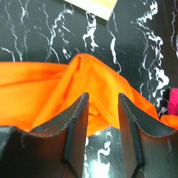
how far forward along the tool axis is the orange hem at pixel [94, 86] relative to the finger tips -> 72 mm in the pointing direction.
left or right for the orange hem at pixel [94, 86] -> I'm going with left.
